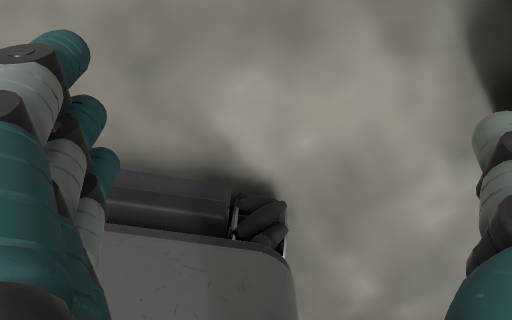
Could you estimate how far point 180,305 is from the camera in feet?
0.979

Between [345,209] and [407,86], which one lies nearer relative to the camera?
[407,86]

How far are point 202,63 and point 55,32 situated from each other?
0.272 meters

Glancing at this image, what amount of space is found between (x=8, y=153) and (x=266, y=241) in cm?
35.1

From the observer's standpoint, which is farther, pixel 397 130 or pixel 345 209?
pixel 345 209

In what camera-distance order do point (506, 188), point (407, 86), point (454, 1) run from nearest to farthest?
point (506, 188) → point (454, 1) → point (407, 86)

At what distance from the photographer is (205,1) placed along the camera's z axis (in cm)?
40.4

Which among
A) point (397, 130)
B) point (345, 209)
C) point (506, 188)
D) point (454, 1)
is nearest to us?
point (506, 188)

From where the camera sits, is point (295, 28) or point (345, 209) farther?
point (345, 209)

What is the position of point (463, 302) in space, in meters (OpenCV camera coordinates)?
(0.060, 0.041, 0.101)

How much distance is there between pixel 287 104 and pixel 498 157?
1.050ft

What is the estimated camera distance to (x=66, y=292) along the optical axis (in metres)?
0.071

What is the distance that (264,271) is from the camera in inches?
13.80

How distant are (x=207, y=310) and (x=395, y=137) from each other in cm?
33.9

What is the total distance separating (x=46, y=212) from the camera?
3.21 inches

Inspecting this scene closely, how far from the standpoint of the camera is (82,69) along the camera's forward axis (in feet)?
0.590

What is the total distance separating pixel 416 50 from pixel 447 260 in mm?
370

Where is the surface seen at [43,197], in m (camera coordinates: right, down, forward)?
(-0.052, 0.009, 0.085)

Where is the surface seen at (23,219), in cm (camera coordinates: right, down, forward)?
(-4.8, 1.2, 7.3)

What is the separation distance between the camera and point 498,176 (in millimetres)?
149

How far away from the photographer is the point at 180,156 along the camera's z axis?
19.77 inches

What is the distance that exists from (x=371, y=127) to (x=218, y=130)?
0.209 meters

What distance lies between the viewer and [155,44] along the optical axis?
42.8 centimetres
